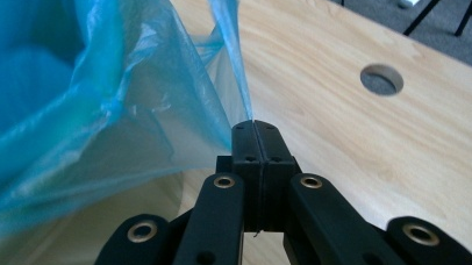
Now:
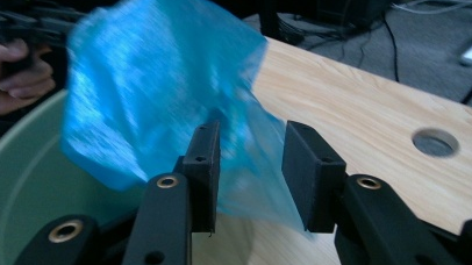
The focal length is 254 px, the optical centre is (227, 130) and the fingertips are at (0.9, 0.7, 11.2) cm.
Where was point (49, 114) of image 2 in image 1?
out of view
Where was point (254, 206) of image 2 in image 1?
[187, 163]
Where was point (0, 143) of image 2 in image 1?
out of view
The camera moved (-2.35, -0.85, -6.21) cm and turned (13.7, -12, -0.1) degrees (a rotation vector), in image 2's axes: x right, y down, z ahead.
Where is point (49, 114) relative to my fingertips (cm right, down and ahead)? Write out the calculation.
Same point in image 1: out of view, so can't triangulate
Depth by eye ≈ 24.4 cm
Right of the camera ≈ -17.3 cm
Down from the camera ≈ -1.6 cm
From the fingertips = (right, down, depth) - fingertips = (-17.3, -1.6, 24.4) - (0.9, 0.7, 11.2) = (-18.2, -2.3, 13.2) cm
If I closed now, would that point be between the fingertips? no
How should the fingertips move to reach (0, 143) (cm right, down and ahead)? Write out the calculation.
Same point in image 1: out of view, so can't triangulate
Depth by eye ≈ 21.4 cm
Right of the camera ≈ -19.4 cm
Down from the camera ≈ 1.1 cm
From the fingertips = (right, down, depth) - fingertips = (-19.4, 1.1, 21.4) - (0.9, 0.7, 11.2) = (-20.3, 0.4, 10.2) cm
If I closed now, would that point be between the fingertips? no
